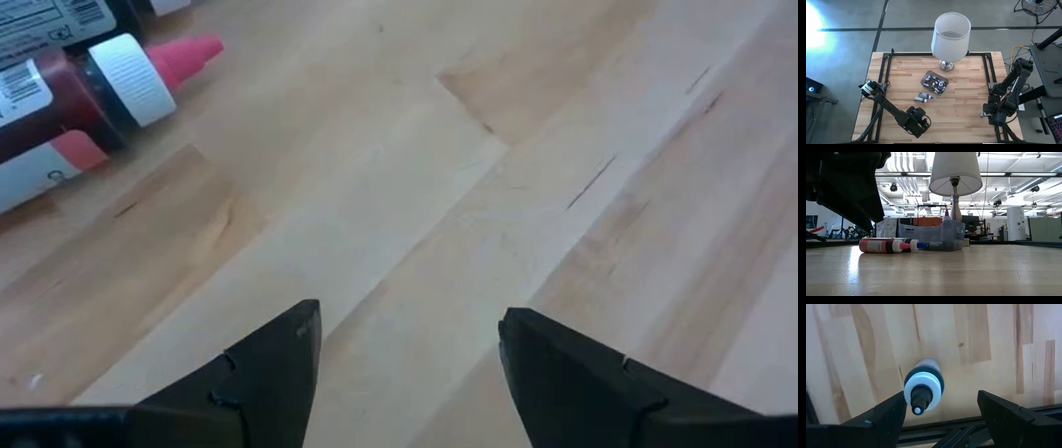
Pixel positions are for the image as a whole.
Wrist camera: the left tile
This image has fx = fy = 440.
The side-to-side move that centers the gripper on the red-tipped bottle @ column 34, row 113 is 0.108 m to the left.
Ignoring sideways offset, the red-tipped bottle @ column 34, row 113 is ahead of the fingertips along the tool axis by 0.032 m.
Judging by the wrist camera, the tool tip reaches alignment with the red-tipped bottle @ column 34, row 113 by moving up.
